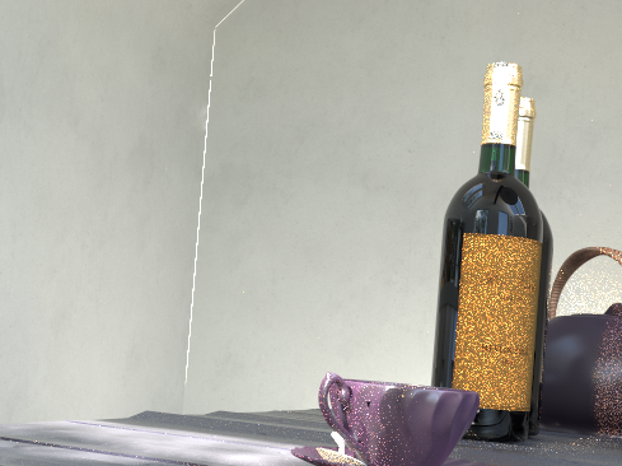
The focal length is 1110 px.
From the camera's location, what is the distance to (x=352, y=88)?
511 centimetres

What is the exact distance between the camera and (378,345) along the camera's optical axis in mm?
4907

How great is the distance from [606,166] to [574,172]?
0.43 ft

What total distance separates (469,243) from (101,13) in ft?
12.1

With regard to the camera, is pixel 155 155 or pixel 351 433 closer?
pixel 351 433

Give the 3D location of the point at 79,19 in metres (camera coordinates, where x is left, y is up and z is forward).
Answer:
(0.88, 0.81, 4.29)

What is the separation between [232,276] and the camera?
5197 mm

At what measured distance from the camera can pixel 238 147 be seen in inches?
208

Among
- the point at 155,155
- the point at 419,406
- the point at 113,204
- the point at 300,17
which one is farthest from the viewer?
the point at 300,17

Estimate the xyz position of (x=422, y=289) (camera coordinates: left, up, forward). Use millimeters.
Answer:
(-483, -250, 4872)

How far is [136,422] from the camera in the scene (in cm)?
86

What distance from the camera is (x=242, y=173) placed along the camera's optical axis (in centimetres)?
524

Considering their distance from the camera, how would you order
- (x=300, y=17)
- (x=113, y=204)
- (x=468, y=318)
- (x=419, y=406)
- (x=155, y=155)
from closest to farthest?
(x=419, y=406)
(x=468, y=318)
(x=113, y=204)
(x=155, y=155)
(x=300, y=17)

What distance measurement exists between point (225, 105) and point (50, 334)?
1640 millimetres

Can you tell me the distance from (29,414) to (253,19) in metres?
2.25

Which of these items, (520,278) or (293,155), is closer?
(520,278)

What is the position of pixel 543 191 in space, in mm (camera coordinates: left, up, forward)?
(-980, 171, 4749)

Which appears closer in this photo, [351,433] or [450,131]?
[351,433]

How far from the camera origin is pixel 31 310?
4.03m

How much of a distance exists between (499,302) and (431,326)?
3886 mm

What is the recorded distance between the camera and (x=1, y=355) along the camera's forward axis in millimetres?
3872

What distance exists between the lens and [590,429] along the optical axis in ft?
4.24

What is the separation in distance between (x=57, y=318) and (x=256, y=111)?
1.56 meters
